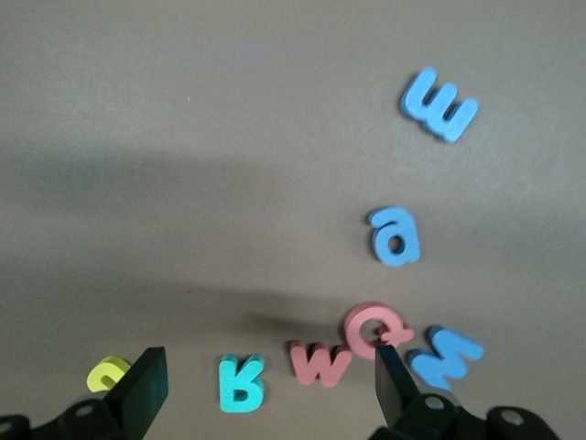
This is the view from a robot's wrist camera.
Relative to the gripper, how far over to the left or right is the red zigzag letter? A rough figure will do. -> Roughly 3 centimeters right for the red zigzag letter.
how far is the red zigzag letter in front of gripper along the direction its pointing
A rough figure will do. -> Looks like 4 centimeters.
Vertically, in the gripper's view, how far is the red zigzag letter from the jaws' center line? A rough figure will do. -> Nudge it 3 centimeters down.
